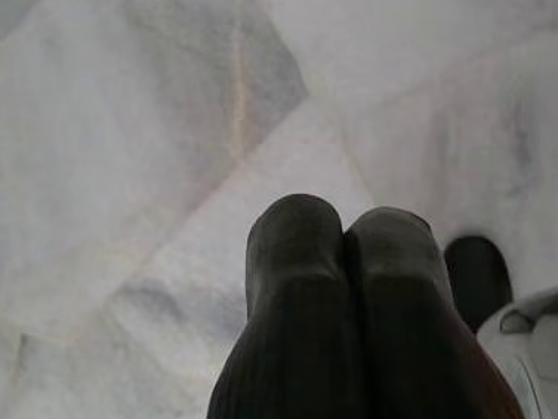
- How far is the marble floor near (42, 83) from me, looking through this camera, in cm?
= 75.1
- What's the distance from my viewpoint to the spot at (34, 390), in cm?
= 77.5
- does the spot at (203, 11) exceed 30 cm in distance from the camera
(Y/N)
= Y
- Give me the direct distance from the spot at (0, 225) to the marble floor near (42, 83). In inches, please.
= 7.4
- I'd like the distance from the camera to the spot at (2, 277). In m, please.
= 0.780
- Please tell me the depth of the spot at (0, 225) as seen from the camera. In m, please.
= 0.777
